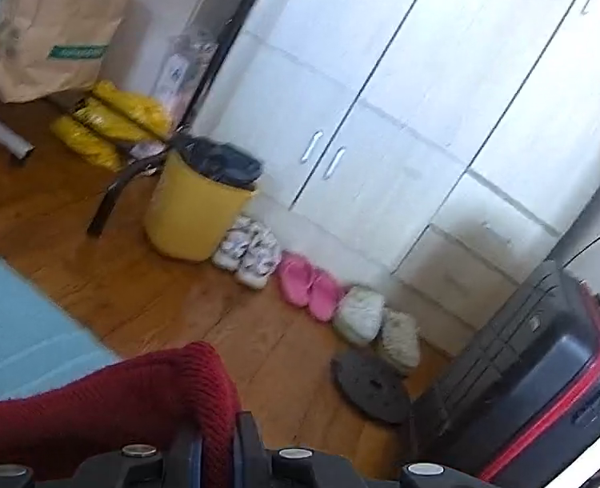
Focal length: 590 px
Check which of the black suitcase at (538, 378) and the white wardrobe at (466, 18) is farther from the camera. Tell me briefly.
The white wardrobe is further.
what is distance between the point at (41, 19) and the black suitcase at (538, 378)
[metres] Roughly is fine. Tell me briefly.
I get 1.3 meters.
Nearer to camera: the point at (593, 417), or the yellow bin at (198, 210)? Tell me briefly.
That's the point at (593, 417).
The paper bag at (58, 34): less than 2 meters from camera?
Yes
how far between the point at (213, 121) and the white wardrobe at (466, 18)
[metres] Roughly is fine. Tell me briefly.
Close to 0.8 meters.
